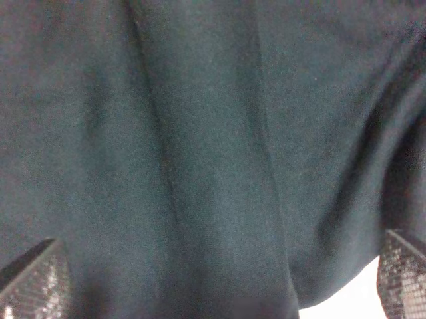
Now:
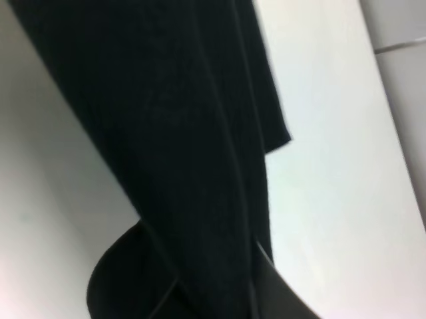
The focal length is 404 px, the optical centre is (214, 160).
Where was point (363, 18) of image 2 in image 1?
out of view
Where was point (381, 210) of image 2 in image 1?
out of view
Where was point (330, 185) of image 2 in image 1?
out of view
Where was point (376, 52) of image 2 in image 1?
out of view
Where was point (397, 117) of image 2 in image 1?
out of view
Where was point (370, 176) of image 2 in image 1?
out of view
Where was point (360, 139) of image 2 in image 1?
out of view
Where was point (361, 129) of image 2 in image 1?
out of view
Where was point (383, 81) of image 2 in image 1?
out of view
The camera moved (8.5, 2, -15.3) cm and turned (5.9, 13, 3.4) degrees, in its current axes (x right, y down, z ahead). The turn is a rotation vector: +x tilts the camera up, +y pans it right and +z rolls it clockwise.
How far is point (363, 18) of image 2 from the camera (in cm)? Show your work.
Same point in image 1: out of view, so can't triangulate
Estimated depth ≈ 46.7 cm
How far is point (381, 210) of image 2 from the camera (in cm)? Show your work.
Same point in image 1: out of view, so can't triangulate
Estimated depth ≈ 50.0 cm
